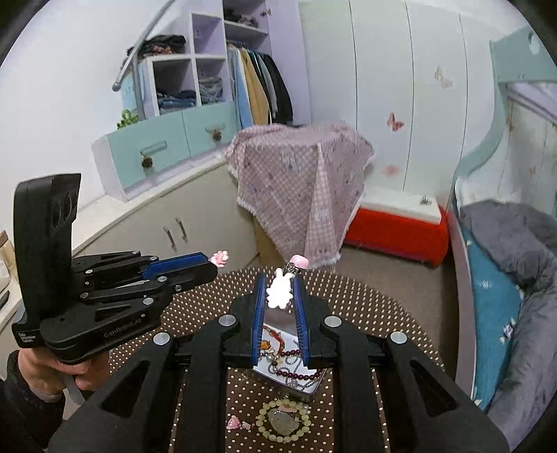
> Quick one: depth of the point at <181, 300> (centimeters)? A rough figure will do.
approx. 38 cm
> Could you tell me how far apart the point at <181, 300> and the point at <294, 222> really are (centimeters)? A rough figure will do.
approx. 74 cm
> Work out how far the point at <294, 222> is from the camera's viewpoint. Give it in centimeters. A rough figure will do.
approx. 105 cm
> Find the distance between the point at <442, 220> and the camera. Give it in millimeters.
approx. 1079 mm
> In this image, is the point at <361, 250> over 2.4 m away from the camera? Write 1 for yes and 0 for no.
0
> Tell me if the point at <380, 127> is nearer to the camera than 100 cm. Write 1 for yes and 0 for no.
0
